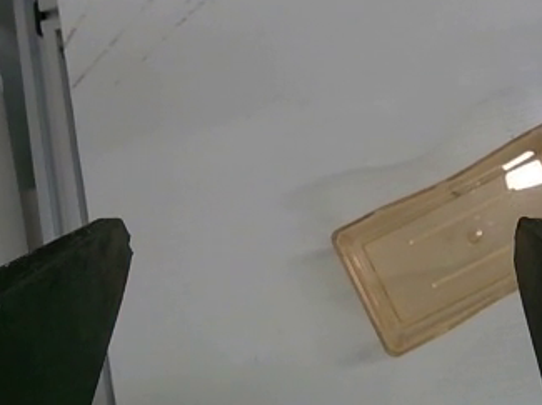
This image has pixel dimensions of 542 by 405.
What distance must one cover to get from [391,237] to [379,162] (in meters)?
0.05

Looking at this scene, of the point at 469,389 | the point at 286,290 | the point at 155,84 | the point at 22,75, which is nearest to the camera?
the point at 469,389

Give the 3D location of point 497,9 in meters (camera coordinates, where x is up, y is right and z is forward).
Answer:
(0.136, 0.159, 0.438)

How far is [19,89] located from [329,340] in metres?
0.33

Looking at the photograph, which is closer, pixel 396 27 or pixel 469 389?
pixel 469 389

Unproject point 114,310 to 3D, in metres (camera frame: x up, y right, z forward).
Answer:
(-0.024, -0.034, 0.151)

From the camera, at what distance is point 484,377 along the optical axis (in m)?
0.42

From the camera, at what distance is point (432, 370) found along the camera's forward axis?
42.5cm

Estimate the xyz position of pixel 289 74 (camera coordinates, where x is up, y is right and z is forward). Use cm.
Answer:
(9.3, 1.4, 46.7)

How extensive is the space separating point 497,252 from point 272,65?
0.673 feet

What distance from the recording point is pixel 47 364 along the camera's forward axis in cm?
11.8

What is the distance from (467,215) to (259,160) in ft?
0.49

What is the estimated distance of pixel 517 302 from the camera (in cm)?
41.7

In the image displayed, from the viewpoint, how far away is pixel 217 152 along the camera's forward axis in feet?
1.55

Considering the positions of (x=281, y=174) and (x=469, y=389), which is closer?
(x=469, y=389)

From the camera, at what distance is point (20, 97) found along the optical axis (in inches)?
21.82

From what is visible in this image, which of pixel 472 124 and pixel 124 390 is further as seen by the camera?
pixel 124 390

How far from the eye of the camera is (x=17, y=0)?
21.62 inches

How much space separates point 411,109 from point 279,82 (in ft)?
0.32

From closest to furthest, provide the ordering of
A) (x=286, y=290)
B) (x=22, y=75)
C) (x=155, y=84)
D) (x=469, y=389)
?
(x=469, y=389)
(x=286, y=290)
(x=155, y=84)
(x=22, y=75)

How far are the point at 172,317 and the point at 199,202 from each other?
0.268 feet

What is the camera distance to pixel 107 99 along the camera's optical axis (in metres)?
0.50

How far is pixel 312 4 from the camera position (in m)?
0.47
